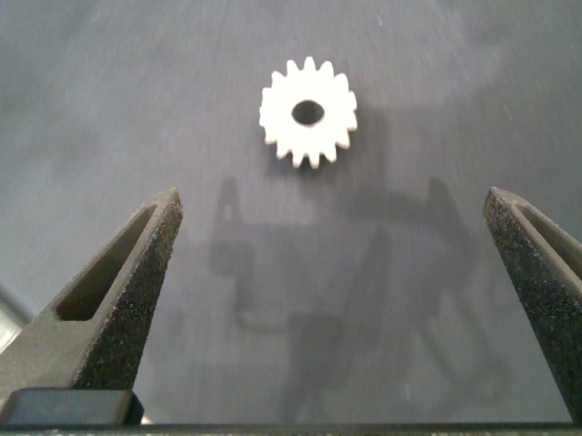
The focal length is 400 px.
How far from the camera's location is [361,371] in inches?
8.65

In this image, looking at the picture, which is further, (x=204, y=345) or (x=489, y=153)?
(x=204, y=345)

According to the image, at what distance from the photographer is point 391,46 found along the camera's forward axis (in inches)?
7.22

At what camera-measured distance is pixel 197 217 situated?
0.21 m

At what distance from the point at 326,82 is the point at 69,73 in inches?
5.47

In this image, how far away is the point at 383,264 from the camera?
206 mm

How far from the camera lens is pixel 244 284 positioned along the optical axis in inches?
8.62

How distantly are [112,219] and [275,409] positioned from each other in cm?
14.6

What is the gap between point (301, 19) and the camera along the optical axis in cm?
18.7

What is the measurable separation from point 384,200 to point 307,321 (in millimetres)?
79

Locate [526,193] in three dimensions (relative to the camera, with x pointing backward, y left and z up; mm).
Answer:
(-188, -114, 12)

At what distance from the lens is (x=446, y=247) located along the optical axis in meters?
0.20

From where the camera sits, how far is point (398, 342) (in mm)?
213

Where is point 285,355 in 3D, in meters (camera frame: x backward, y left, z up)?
(-0.225, 0.003, -0.079)

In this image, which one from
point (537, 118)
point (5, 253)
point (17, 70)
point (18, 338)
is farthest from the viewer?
point (5, 253)

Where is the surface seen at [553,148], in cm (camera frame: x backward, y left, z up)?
(-18.2, -12.3, 3.3)

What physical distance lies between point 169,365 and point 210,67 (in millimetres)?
172

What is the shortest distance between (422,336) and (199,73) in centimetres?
18.0

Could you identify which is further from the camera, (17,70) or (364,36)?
(17,70)

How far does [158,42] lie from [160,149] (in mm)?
53

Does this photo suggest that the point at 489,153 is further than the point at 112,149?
No

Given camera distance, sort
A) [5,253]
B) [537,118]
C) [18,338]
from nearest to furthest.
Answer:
[18,338], [537,118], [5,253]

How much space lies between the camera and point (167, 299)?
0.747 feet
